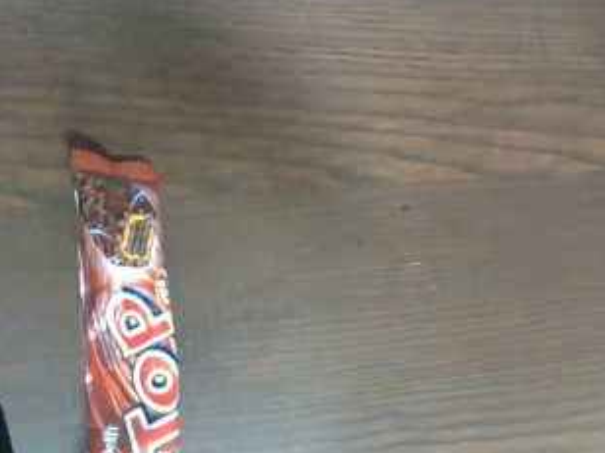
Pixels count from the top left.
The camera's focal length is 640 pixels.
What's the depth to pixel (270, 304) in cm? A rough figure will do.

37 centimeters

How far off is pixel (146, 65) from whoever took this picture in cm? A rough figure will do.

38 centimeters

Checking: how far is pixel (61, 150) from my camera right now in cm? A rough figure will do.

36 centimeters

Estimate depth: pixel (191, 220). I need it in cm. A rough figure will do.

37 centimeters

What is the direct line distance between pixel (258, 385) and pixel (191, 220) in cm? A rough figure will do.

10 centimeters

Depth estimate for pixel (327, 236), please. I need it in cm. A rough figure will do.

39 centimeters

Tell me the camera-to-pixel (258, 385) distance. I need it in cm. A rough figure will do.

36 centimeters

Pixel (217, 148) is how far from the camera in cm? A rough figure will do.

38 centimeters

